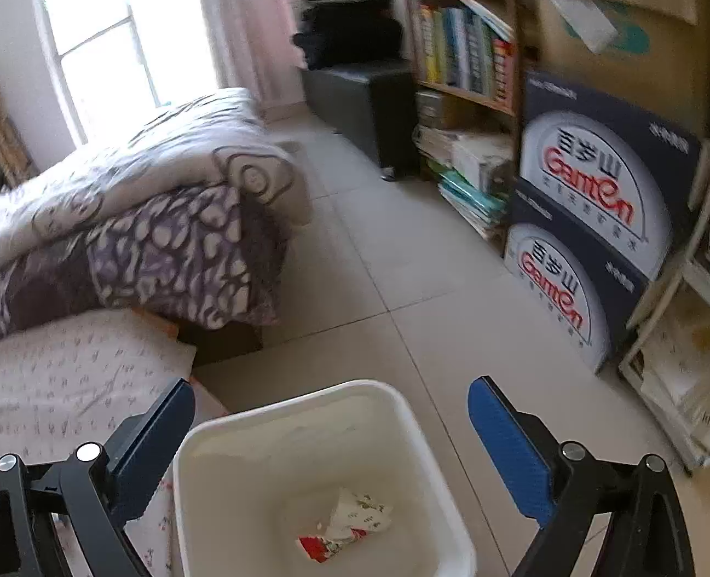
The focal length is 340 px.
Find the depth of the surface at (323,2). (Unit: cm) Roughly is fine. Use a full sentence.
The estimated depth of the surface at (323,2) from the camera is 113 centimeters.

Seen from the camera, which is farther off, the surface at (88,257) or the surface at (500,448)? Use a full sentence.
Given the surface at (88,257) and the surface at (500,448), the farther one from the lens is the surface at (88,257).

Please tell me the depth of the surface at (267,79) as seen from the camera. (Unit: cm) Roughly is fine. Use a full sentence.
From the viewpoint of this photo, the surface at (267,79) is 192 centimeters away.

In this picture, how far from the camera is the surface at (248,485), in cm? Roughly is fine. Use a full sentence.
The surface at (248,485) sits 34 centimeters from the camera.

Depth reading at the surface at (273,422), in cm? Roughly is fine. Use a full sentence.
Judging by eye, the surface at (273,422) is 29 centimeters from the camera.

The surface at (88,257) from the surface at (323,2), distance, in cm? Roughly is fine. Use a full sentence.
The surface at (88,257) and the surface at (323,2) are 148 centimeters apart.

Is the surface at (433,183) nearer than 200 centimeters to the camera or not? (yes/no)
Yes

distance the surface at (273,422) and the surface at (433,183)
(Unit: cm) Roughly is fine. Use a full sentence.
Measured in 3D, the distance from the surface at (273,422) to the surface at (433,183) is 100 centimeters.

